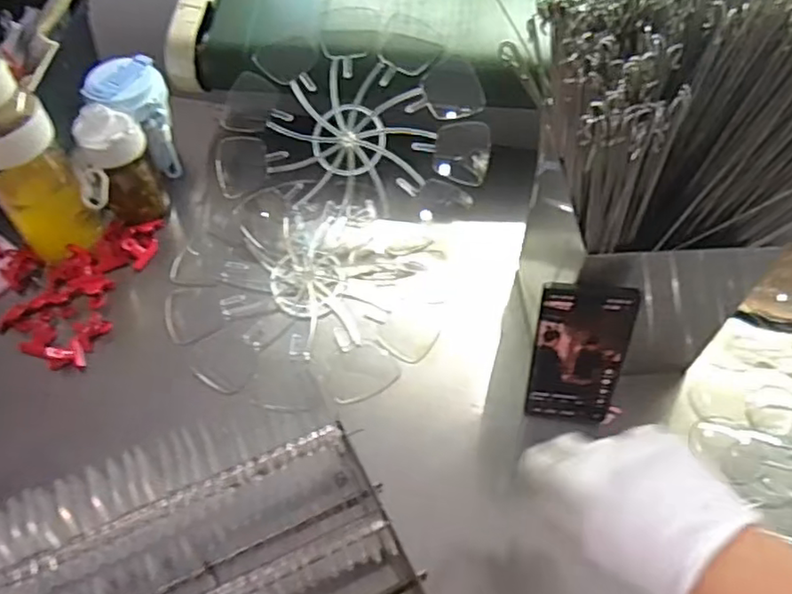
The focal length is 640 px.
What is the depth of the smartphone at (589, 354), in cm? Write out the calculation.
Edge pixels: (593, 285), (572, 421)
True size across the line of sight ~ 12.3 cm
Size in pixels = sqrt((593 - 572)**2 + (421 - 285)**2) = 138 px
Distance = focal length * true size / size in pixels = 640 * 12.3 / 138 = 57.0 cm
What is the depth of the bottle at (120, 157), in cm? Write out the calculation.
Edge pixels: (92, 103), (135, 225)
True size across the line of sight ~ 15.3 cm
Size in pixels = sqrt((135 - 92)**2 + (225 - 103)**2) = 129 px
Distance = focal length * true size / size in pixels = 640 * 15.3 / 129 = 75.9 cm
